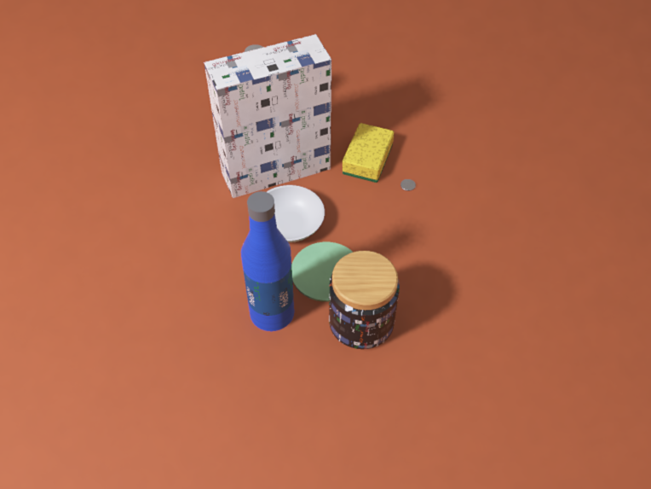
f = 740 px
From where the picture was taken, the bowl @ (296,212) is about 109.8 cm away.
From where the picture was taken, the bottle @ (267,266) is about 86.6 cm away.
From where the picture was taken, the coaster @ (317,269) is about 103.6 cm away.
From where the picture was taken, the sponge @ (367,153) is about 113.3 cm away.
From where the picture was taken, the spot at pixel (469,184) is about 113.7 cm away.
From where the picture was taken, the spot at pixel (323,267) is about 103.8 cm away.
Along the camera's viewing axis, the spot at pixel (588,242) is 107.1 cm out.
